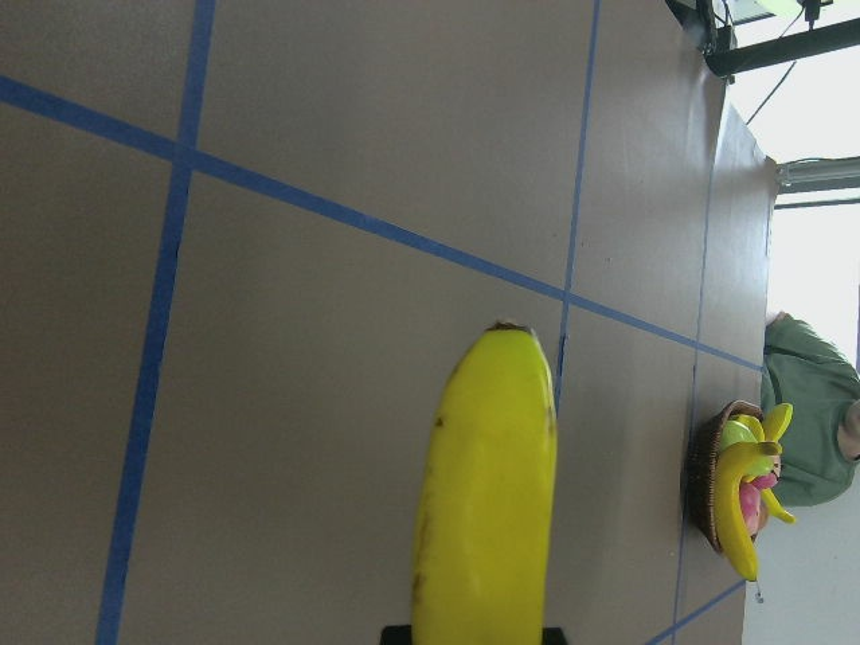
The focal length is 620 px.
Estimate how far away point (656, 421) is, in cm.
78.7
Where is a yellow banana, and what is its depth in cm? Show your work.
Pixel: (485, 509)
Edge pixels: (425, 480), (553, 491)
Size in the image = √((553 - 425)² + (491 - 480)²) = 128 px
True size ≈ 3.2 cm
Distance = focal length · true size / size in the image = 620 · 3.2 / 128 = 15.5 cm
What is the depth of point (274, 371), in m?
0.346
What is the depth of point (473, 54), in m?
0.473
